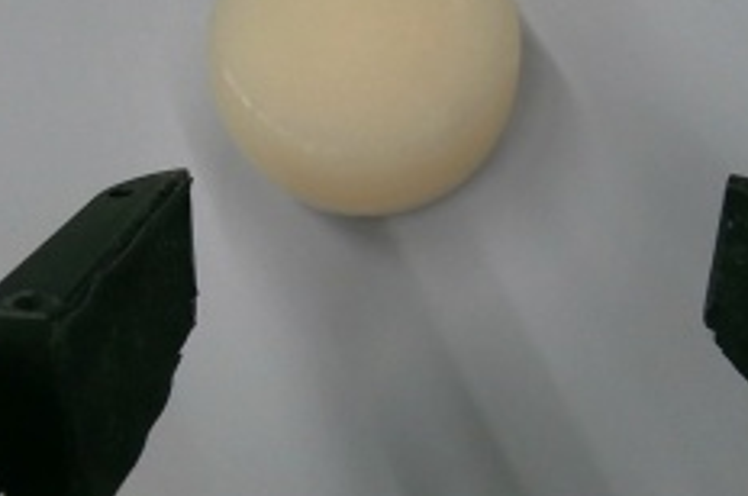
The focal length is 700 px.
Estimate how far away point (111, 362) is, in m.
0.070
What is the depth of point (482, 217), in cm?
15.6
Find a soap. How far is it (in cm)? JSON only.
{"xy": [365, 59], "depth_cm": 12.8}
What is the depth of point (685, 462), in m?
0.135
